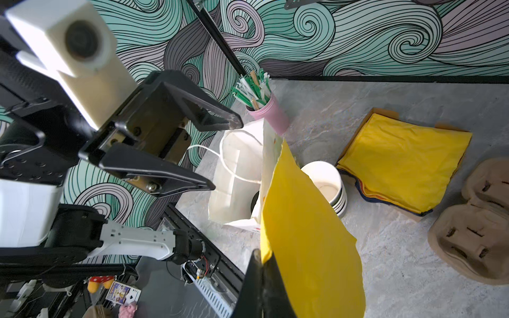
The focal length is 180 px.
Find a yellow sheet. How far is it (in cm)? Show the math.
Pixel: (403, 158)
Edge pixels: (387, 201), (413, 125)
Span in the image = sqrt((413 - 387)^2 + (201 - 125)^2) = 80 px
Real span ≈ 20.0 cm
Depth = focal length * real span / span in the image = 180 * 20.0 / 80 = 45.0 cm
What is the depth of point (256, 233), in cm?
57.5
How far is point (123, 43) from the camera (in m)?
0.606
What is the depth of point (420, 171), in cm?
40.5
